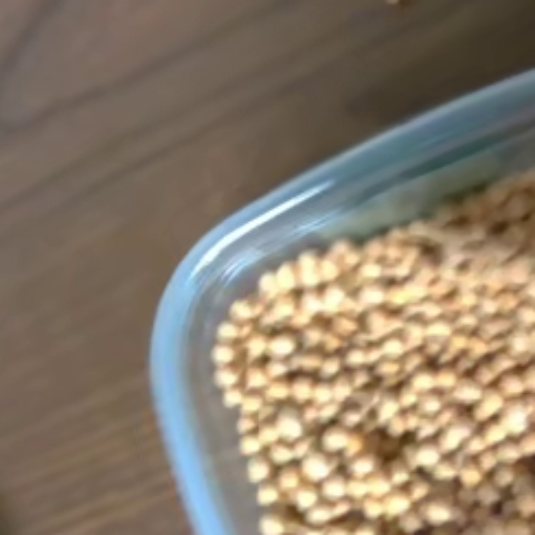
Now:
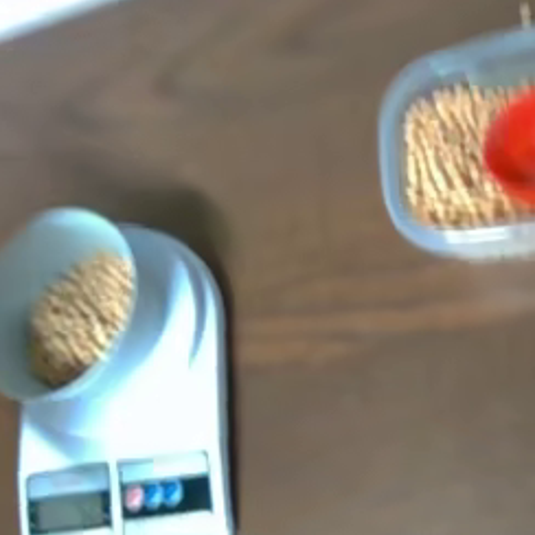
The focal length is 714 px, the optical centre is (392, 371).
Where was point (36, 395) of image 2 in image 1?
out of view
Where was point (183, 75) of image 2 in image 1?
out of view
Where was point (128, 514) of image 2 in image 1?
out of view
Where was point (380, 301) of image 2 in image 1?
out of view
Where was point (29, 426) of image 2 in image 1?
out of view
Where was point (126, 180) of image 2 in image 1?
out of view
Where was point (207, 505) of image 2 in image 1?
out of view
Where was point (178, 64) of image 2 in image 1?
out of view
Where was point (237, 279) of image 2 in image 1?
out of view
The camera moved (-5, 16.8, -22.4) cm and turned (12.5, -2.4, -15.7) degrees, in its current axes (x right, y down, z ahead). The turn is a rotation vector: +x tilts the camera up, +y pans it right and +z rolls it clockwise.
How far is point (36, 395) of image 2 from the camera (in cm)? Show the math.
Same point in image 1: out of view, so can't triangulate
Depth by eye ≈ 42.3 cm
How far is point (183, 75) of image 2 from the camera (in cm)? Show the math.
Same point in image 1: out of view, so can't triangulate
Depth by eye ≈ 55.1 cm
